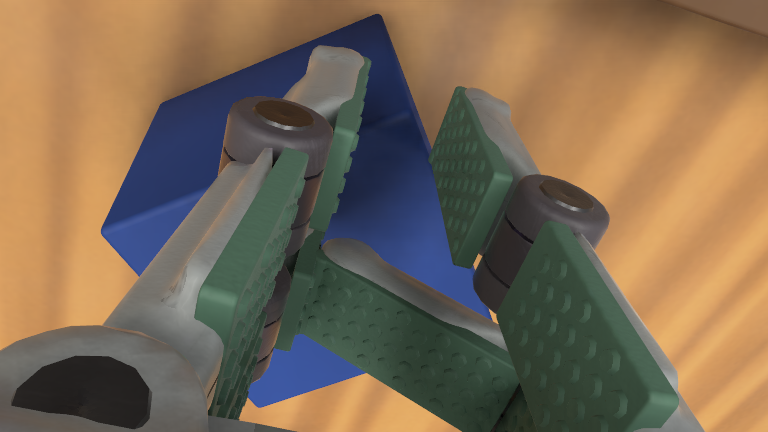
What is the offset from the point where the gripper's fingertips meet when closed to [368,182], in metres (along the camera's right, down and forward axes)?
(-0.004, -0.005, 0.023)

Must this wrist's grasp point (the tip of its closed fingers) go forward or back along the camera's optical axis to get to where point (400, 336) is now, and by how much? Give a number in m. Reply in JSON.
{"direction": "back", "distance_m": 0.020}

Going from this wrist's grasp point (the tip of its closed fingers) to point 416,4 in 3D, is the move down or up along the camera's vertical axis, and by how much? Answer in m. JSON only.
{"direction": "up", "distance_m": 0.072}

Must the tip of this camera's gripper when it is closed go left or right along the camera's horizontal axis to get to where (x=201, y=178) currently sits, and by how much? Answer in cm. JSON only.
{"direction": "left", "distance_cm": 4.9}

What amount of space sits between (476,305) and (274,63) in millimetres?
109

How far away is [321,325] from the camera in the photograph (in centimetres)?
11.8

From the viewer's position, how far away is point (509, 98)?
0.231 metres

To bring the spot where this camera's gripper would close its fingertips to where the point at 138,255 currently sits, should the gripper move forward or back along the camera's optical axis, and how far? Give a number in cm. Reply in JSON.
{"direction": "forward", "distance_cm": 2.9}

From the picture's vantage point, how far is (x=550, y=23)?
8.42 inches

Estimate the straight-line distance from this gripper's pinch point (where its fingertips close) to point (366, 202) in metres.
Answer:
0.027

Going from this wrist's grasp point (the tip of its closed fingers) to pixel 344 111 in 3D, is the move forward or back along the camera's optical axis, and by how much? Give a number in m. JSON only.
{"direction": "back", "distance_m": 0.032}

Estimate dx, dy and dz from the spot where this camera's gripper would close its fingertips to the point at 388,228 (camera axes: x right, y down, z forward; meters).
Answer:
(0.002, 0.007, 0.033)

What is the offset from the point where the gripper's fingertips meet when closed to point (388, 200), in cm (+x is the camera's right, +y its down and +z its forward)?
(0.2, 0.0, 2.7)

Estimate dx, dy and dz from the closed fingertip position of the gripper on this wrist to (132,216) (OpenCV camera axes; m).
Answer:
(-0.067, 0.004, 0.023)

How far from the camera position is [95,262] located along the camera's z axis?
0.846 feet

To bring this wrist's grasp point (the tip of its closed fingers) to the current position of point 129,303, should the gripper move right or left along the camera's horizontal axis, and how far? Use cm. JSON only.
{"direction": "left", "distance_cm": 2.3}

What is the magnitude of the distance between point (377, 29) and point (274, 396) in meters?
0.131

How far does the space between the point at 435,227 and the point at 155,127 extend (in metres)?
0.105

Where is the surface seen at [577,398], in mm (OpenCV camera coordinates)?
(23, 22, 68)

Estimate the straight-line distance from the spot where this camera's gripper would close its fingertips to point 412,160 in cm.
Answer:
2.4
